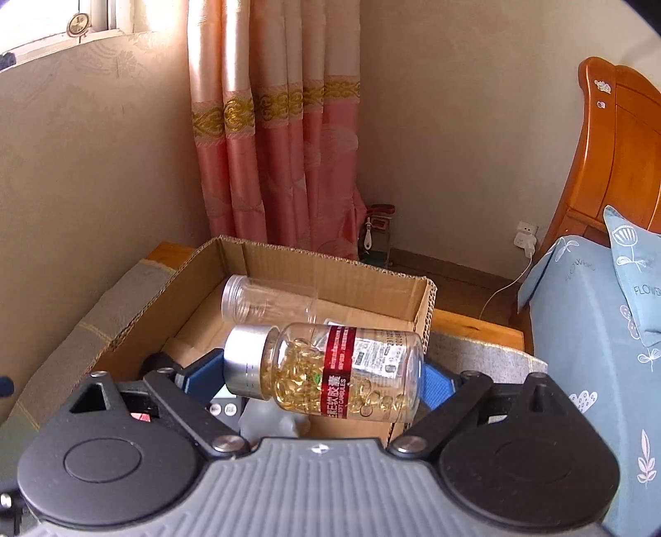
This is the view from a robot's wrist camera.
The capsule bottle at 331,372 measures 0.037 m across.
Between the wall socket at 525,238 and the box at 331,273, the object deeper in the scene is the wall socket.
